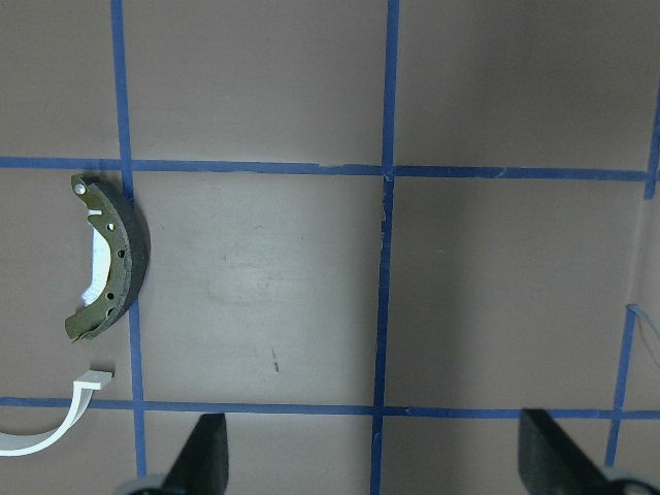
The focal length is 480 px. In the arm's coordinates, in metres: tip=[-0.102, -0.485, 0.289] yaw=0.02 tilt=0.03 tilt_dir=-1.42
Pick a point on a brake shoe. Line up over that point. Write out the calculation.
Brake shoe: at (114, 259)
Going straight down, the gripper lands at: (347, 266)
Offset right in the image ≈ -0.211 m
Offset up in the image ≈ 0.015 m
Image right, in the arm's axes = (cos(yaw), sin(yaw)) = (cos(0.02), sin(0.02)) = (1.000, 0.020)
Image up, in the arm's axes = (-sin(yaw), cos(yaw)) = (-0.020, 1.000)
Move = offset right × image right + offset up × image up = -0.211 × (1.000, 0.020) + 0.015 × (-0.020, 1.000) = (-0.211, 0.011) m
New position = tip + move = (-0.102, -0.485) + (-0.211, 0.011) = (-0.313, -0.474) m
Distance to move = √((-0.211)² + 0.011²) = 0.211 m
Lined up before the move (within 0.02 m)? 0.211 ≥ 0.02, so no
